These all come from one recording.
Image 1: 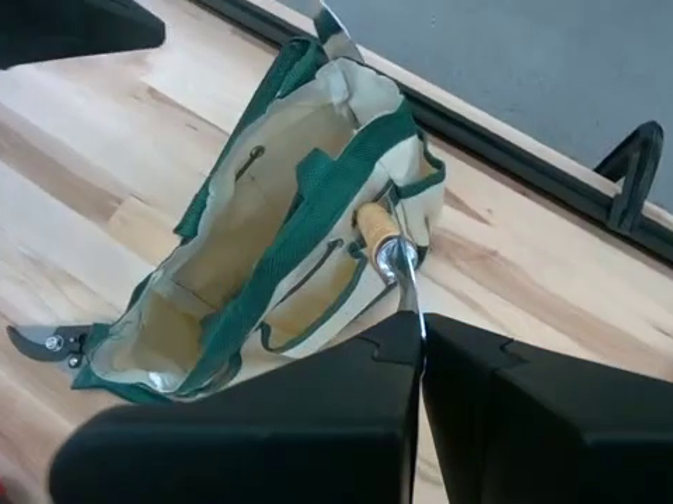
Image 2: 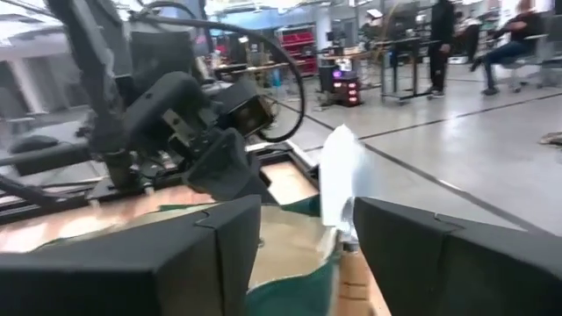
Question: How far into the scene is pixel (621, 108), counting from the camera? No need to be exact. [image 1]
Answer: 1.30 m

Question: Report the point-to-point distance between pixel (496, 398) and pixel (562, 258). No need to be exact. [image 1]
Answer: 0.34 m

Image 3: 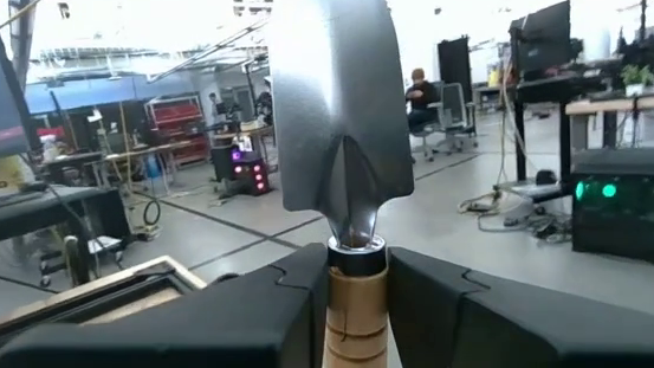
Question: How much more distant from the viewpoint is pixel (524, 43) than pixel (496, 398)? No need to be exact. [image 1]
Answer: 1.33 m

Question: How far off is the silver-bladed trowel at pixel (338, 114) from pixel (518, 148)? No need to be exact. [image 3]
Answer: 3.45 m

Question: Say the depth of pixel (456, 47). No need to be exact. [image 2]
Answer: 4.29 m

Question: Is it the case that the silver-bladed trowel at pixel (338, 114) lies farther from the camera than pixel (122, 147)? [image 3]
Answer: No

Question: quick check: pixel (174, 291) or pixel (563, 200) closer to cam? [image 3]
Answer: Pixel (174, 291)

